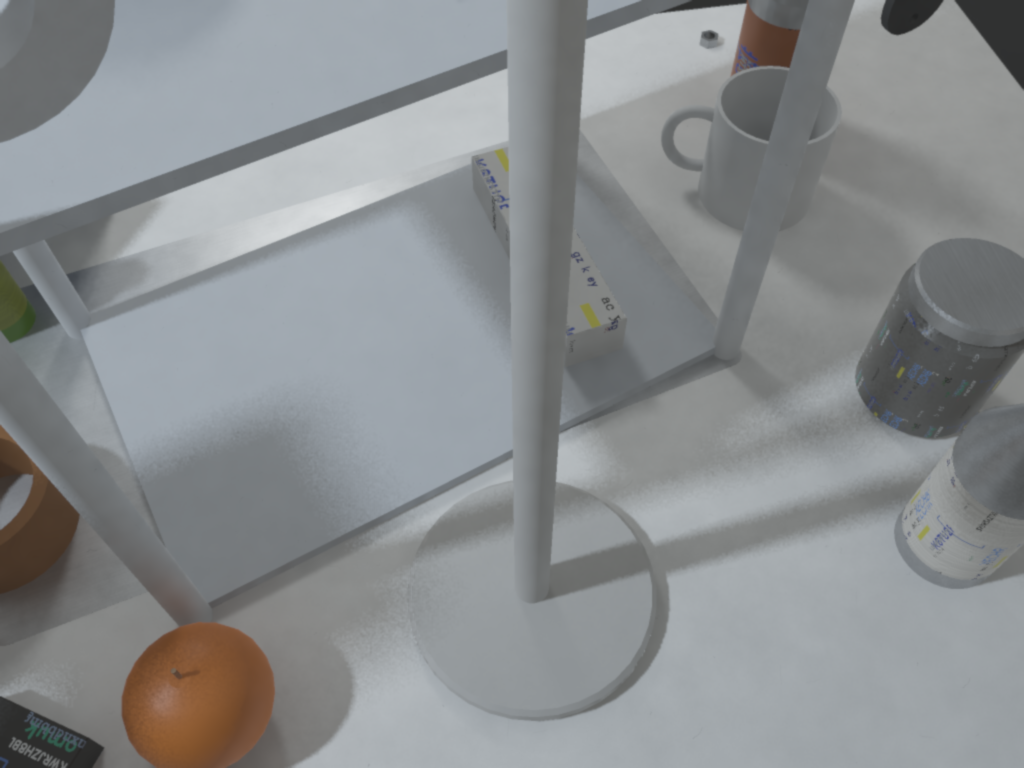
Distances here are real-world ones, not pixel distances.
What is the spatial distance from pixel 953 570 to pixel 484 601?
0.910ft

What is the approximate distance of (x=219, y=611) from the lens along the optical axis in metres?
0.55

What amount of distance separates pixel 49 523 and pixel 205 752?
0.619 feet

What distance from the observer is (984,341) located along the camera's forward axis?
0.53 m

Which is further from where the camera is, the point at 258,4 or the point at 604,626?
the point at 604,626

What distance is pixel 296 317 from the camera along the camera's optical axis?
0.67m

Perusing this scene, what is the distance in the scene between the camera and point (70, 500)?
405 mm

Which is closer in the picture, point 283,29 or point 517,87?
point 517,87

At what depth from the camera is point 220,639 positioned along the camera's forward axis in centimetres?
47.8

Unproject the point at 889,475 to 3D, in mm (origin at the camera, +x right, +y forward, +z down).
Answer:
(249, 602, 60)

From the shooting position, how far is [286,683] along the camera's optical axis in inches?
20.79

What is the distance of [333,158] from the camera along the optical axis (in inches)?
30.70

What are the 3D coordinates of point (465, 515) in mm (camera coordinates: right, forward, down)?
(-29, 573, 82)

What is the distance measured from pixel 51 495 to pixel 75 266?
23.3cm

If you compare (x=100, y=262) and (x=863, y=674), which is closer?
(x=863, y=674)

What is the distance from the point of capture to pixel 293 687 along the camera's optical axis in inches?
20.74

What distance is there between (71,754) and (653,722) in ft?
1.03
